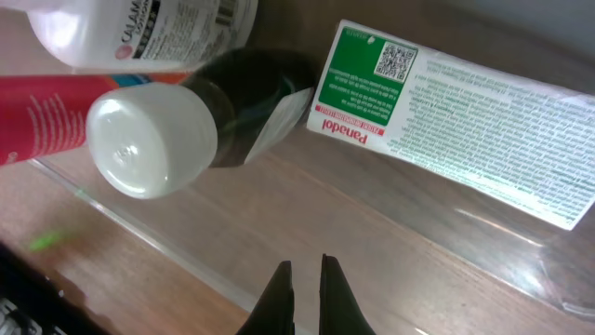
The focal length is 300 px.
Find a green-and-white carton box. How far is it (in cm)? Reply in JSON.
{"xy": [495, 128], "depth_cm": 12.3}
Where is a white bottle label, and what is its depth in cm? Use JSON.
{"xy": [177, 31], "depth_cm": 12.5}
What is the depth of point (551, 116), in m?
0.117
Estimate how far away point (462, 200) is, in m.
0.166
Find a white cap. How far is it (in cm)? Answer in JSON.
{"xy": [152, 130], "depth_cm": 8.2}
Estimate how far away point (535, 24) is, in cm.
13.5
